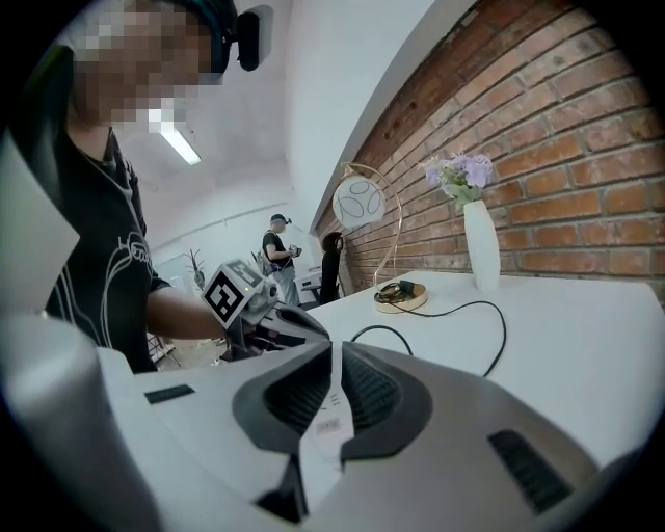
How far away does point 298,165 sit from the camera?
6.192 ft

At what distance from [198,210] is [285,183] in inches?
72.13

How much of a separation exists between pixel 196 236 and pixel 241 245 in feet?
3.191

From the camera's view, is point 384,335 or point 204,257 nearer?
point 384,335

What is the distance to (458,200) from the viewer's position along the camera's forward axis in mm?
296

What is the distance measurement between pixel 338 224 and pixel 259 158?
8.571 ft

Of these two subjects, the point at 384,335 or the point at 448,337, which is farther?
the point at 384,335

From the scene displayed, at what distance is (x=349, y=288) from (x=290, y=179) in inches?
98.85

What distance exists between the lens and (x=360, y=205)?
329mm

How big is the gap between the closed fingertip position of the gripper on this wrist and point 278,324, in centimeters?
12.7

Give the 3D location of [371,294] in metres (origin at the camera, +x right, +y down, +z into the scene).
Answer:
(0.141, 0.112, 0.565)

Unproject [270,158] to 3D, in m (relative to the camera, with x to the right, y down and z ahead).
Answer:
(-1.311, -2.224, 2.784)

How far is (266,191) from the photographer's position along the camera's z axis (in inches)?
109.90

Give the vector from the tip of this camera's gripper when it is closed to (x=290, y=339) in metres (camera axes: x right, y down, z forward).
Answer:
(-0.053, 0.051, 0.095)

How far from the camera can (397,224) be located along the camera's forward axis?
0.730m

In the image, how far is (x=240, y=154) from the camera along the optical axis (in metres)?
2.371

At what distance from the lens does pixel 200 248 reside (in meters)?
2.481

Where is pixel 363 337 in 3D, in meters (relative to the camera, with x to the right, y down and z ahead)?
(0.062, 0.152, 0.308)

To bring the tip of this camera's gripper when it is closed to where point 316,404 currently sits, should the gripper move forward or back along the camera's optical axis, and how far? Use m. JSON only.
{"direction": "back", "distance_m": 0.030}

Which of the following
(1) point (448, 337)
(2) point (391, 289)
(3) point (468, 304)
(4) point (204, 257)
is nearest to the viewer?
(1) point (448, 337)

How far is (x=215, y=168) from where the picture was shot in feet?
8.040

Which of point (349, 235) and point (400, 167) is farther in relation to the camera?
point (349, 235)

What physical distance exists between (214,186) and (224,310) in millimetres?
3627

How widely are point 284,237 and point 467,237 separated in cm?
288.9

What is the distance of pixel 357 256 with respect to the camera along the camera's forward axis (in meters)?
1.337

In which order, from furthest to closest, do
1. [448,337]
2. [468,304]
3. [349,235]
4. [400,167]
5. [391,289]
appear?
[349,235] > [400,167] > [391,289] > [468,304] > [448,337]

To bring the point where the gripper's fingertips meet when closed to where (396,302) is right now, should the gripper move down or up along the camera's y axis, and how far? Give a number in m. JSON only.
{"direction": "down", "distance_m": 0.041}
